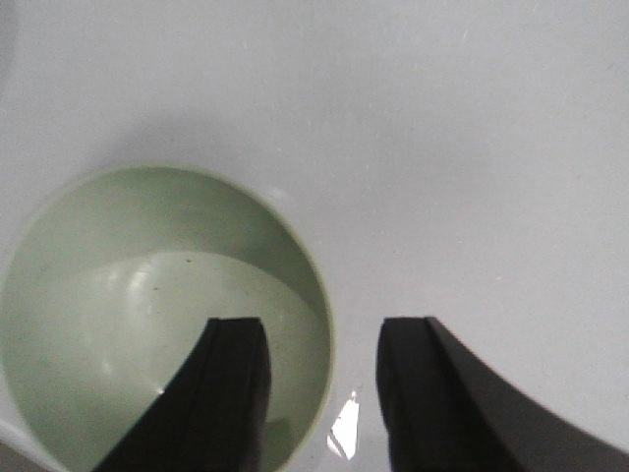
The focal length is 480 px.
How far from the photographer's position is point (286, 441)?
19.0 centimetres

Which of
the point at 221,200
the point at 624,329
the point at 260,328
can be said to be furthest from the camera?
the point at 624,329

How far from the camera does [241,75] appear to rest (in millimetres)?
239

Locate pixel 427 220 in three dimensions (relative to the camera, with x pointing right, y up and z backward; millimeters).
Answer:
(56, 2, -234)

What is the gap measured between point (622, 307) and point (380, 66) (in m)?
0.160

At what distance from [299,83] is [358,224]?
0.245ft

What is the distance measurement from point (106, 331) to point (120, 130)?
99mm

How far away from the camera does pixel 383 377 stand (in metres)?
0.101

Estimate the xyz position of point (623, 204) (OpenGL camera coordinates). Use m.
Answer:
(0.144, 0.009, -0.226)

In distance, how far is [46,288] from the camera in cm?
20.2

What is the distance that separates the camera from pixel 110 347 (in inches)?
9.17

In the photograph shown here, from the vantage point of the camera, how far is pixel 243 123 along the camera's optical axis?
240 millimetres

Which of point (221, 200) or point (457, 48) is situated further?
point (457, 48)

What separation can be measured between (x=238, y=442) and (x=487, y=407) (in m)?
0.039

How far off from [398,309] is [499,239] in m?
0.058

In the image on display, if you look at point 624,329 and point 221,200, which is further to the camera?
point 624,329

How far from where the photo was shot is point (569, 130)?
0.226m

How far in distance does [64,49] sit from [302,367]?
19.5cm

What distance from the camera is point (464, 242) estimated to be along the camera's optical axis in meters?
0.233

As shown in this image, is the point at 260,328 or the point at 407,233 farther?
the point at 407,233

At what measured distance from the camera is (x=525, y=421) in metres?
0.073

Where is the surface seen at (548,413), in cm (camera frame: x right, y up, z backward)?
(3.6, -2.9, -7.5)

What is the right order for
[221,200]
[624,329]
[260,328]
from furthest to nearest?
[624,329]
[221,200]
[260,328]
